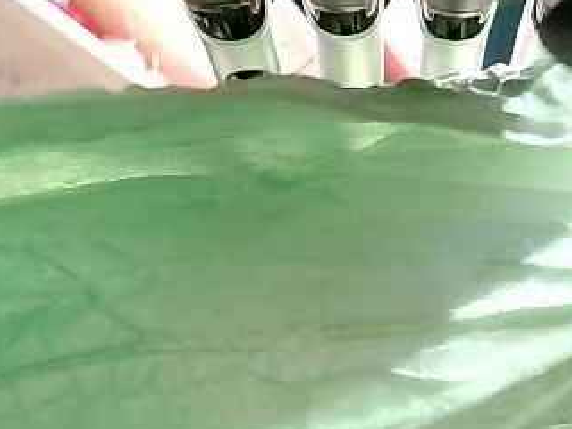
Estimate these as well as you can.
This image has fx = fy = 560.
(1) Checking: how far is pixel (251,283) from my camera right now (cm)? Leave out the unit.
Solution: 11.4
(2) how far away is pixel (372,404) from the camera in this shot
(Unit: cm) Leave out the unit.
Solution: 10.7
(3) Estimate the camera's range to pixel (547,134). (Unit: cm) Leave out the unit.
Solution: 12.7
